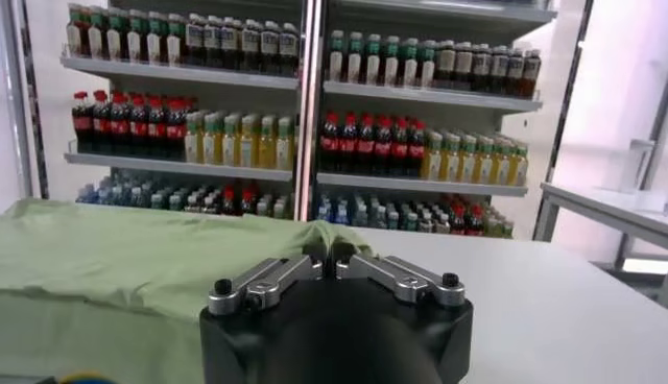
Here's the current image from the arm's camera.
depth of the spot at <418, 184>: 138 cm
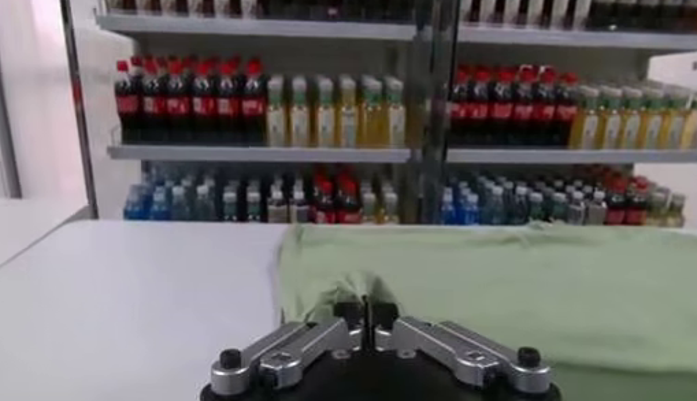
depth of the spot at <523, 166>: 168 cm
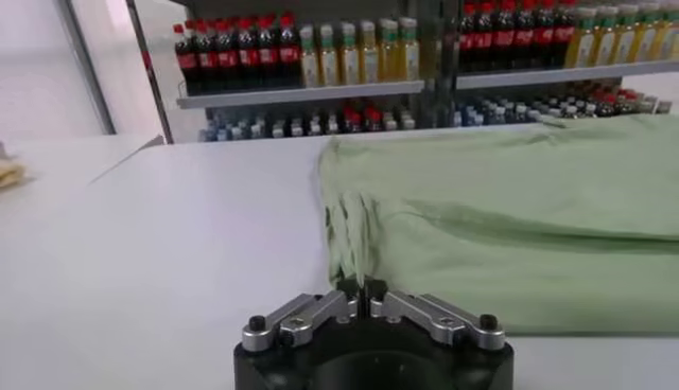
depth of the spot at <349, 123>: 134 cm
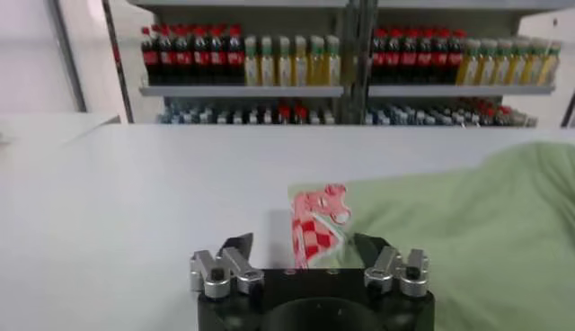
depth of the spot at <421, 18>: 147 cm
